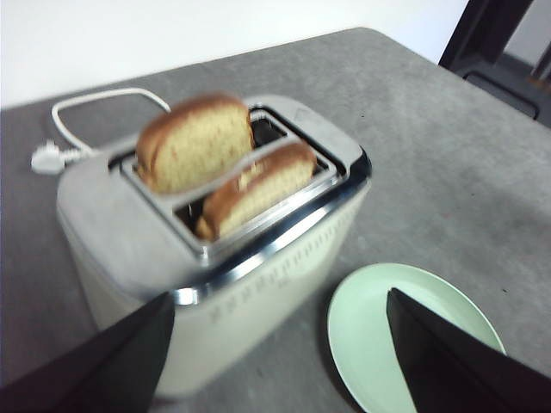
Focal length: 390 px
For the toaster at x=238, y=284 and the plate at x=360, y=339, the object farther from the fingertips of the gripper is the plate.
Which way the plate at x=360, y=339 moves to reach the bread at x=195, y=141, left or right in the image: left.
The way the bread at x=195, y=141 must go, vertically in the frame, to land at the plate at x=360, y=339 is down.
